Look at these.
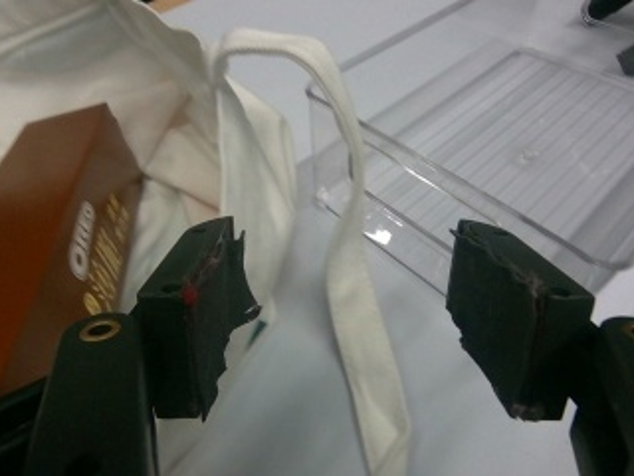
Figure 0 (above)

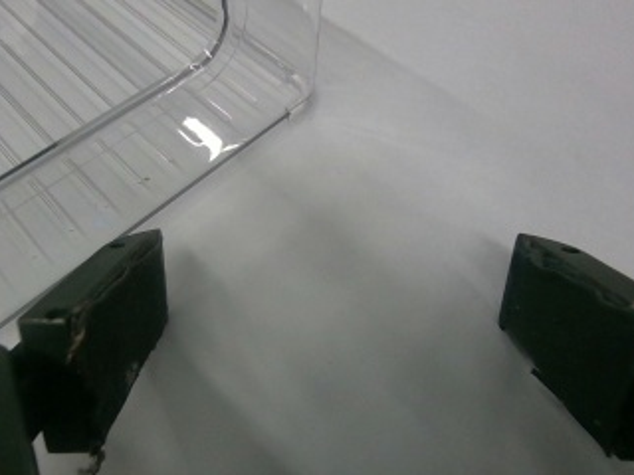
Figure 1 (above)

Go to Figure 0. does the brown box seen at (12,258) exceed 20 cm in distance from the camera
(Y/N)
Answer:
N
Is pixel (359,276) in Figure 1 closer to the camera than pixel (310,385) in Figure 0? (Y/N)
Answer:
Y
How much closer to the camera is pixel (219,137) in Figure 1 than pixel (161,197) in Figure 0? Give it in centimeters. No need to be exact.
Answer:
10 cm
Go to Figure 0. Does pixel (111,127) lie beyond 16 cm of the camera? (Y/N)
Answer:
Y
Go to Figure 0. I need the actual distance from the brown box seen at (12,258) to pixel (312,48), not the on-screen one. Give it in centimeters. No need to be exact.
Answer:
13 cm
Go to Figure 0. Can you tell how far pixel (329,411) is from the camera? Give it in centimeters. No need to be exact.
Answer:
19 cm
